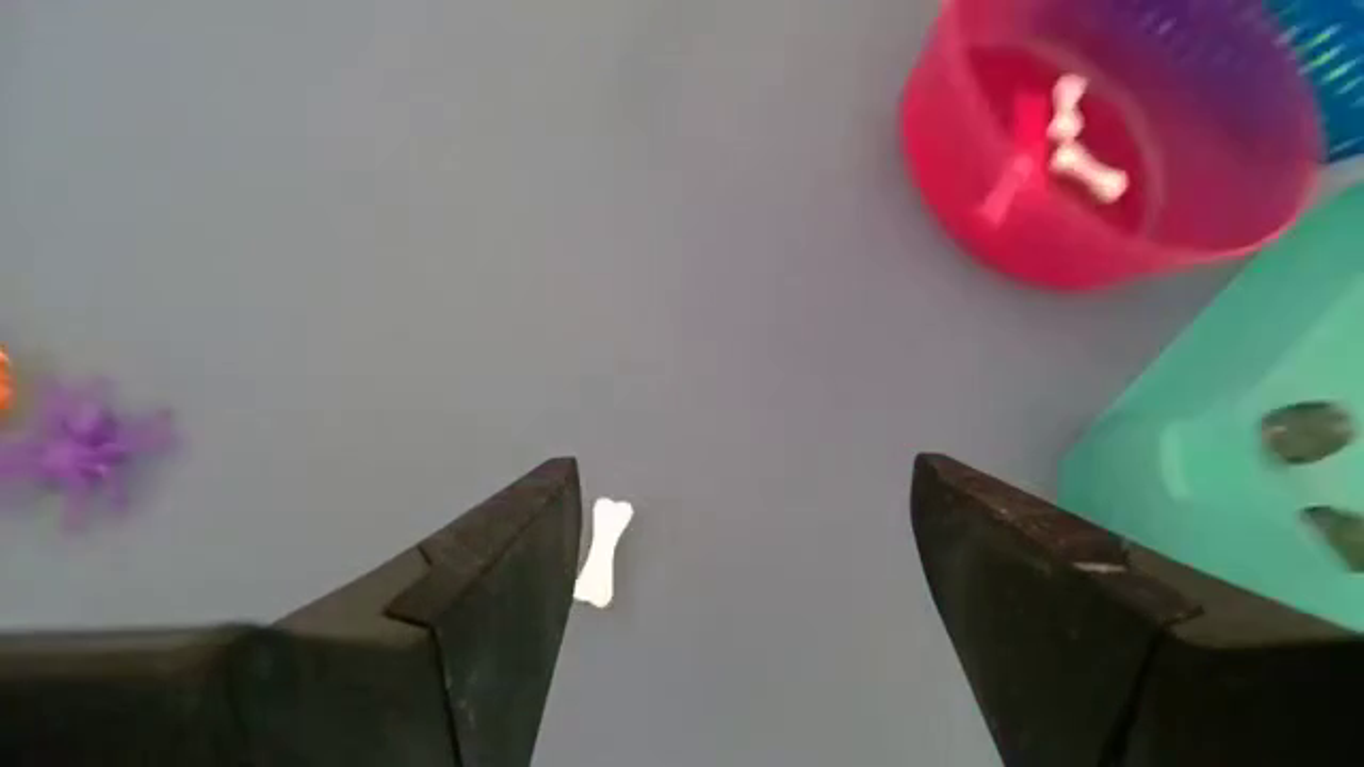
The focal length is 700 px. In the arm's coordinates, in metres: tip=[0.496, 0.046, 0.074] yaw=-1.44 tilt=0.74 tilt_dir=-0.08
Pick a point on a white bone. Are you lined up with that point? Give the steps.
White bone: pixel (602, 552)
Going straight down, the gripper lands at: (670, 554)
Gap right in the picture: about -0.017 m
Gap up in the picture: about -0.001 m
Picture right, in the arm's axes = (cos(yaw), sin(yaw)) = (cos(-1.44), sin(-1.44)) = (0.130, -0.991)
Picture up, in the arm's axes = (-sin(yaw), cos(yaw)) = (0.991, 0.130)
Move = gap right * picture right + gap up * picture up = -0.017 * (0.130, -0.991) + (-0.001) * (0.991, 0.130) = (-0.003, 0.017) m
New position = tip + move = (0.496, 0.046) + (-0.003, 0.017) = (0.493, 0.063) m
Distance to move = sqrt((-0.003)^2 + 0.017^2) = 0.017 m
Lined up (within 0.02 m)? 0.017 < 0.02, so yes
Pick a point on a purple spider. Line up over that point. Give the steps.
Purple spider: pixel (92, 450)
Going straight down, the gripper lands at: (670, 554)
Gap right in the picture: about -0.130 m
Gap up in the picture: about 0.018 m
Picture right, in the arm's axes = (cos(yaw), sin(yaw)) = (cos(-1.44), sin(-1.44)) = (0.130, -0.991)
Picture up, in the arm's axes = (-sin(yaw), cos(yaw)) = (0.991, 0.130)
Move = gap right * picture right + gap up * picture up = -0.130 * (0.130, -0.991) + 0.018 * (0.991, 0.130) = (0.001, 0.131) m
New position = tip + move = (0.496, 0.046) + (0.001, 0.131) = (0.497, 0.177) m
Distance to move = sqrt(0.001^2 + 0.131^2) = 0.131 m
Lined up already (within 0.02 m)? 0.131 >= 0.02, so no
